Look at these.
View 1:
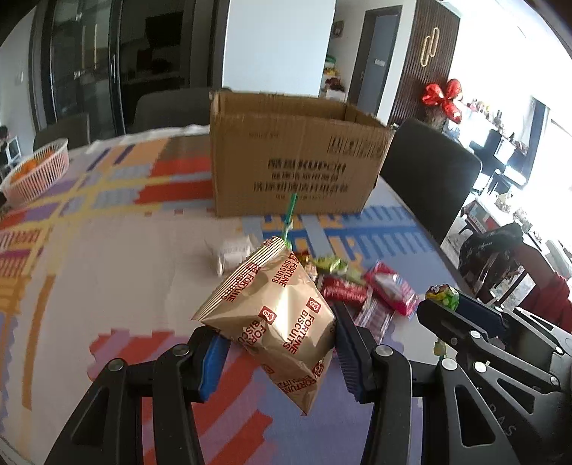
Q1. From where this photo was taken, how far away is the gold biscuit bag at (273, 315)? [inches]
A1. 3.6

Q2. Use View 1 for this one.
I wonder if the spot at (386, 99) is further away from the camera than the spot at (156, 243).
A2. yep

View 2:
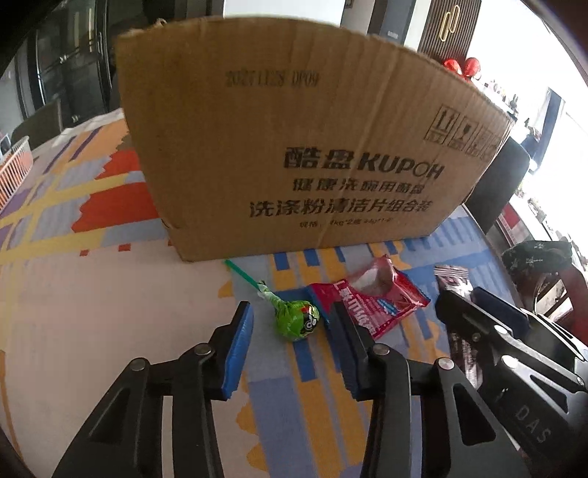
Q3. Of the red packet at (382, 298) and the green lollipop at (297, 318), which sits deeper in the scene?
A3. red packet

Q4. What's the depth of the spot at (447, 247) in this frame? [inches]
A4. 7.9

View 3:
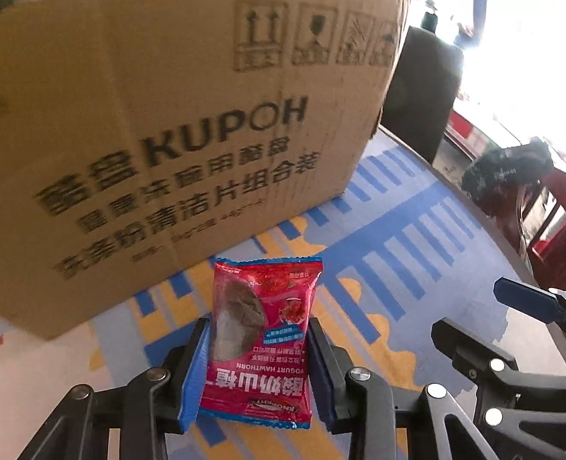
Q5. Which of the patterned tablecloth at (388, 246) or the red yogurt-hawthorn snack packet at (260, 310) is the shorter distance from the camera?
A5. red yogurt-hawthorn snack packet

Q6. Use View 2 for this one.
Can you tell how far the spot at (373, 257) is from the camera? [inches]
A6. 7.1

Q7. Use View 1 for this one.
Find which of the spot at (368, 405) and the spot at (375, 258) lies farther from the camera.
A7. spot at (375, 258)

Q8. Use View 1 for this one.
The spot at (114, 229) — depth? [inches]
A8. 10.8

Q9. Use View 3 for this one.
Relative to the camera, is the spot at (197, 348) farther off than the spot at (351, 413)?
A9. yep

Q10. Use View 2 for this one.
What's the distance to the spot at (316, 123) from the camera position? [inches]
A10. 3.2

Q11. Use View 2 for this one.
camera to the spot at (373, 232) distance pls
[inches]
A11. 6.6

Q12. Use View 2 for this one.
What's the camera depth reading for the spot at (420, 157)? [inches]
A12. 4.1

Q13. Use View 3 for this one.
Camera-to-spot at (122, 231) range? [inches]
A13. 3.5

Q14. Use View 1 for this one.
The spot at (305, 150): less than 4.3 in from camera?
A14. nope

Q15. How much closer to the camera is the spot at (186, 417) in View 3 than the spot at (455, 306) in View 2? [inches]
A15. 1.5

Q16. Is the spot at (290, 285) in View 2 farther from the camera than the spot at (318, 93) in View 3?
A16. yep

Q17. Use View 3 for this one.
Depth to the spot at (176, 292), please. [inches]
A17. 5.4

